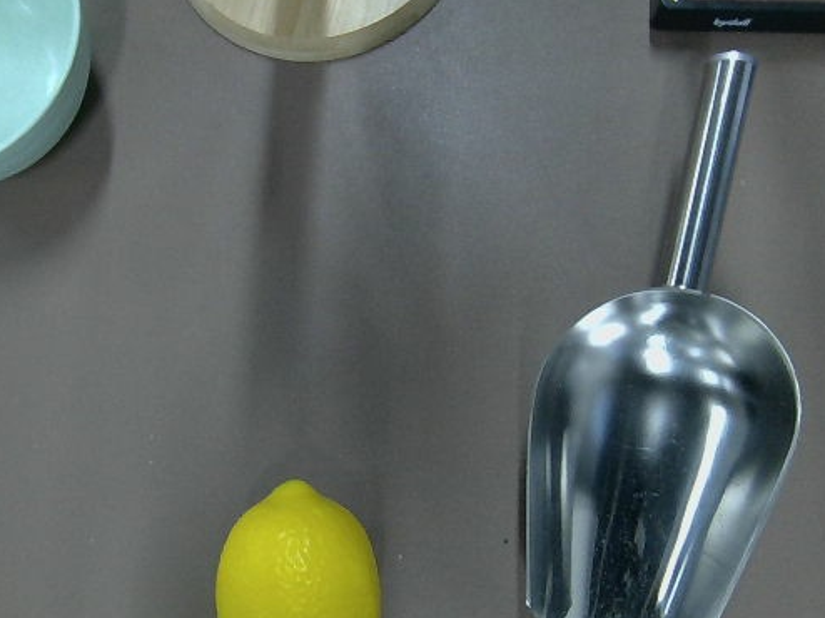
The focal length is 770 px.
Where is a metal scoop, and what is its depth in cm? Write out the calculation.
Position in the image: (663, 435)
Edges: (583, 318), (798, 402)
Apparent size = √((798 - 583)² + (402 - 318)²) = 231 px
Actual size ≈ 8.4 cm
Distance from the camera = focal length × actual size / apparent size = 770 × 8.4 / 231 = 28.0 cm
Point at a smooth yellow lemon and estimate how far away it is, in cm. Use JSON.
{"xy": [296, 577], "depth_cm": 28.0}
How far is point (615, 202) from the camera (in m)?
0.349
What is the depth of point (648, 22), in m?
0.360
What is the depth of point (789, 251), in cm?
33.7
